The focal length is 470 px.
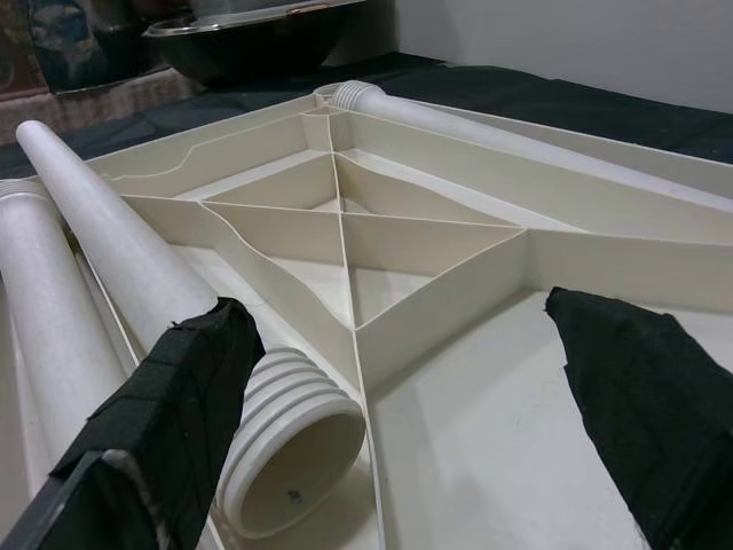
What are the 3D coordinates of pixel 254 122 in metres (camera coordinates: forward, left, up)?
(0.437, 0.109, 0.142)

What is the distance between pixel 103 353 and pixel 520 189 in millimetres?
247

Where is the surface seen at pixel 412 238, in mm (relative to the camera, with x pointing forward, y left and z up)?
(243, -22, 17)

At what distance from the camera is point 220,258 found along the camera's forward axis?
284 millimetres

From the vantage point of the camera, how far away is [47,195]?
313mm

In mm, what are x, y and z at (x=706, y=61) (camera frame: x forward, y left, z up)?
(429, -312, 196)

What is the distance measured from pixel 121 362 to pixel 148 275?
0.136ft

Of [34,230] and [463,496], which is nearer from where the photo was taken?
[463,496]

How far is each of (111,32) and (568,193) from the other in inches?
34.85

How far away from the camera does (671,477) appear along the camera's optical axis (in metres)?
0.063

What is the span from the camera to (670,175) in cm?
25.6

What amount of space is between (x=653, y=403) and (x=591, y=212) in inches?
8.73

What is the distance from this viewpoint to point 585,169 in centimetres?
27.5

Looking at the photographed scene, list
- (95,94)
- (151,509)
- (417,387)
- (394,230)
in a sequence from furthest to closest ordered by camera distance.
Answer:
(95,94), (394,230), (417,387), (151,509)

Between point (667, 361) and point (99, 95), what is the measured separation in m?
0.985

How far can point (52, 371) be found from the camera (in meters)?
0.171

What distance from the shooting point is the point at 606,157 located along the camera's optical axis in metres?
0.279

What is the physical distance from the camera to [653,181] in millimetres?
253

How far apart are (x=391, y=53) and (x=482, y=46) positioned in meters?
0.199

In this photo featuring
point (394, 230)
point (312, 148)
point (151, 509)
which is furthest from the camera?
point (312, 148)

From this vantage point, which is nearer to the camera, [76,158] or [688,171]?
[688,171]

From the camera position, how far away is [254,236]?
0.273 meters

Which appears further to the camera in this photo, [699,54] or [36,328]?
[699,54]
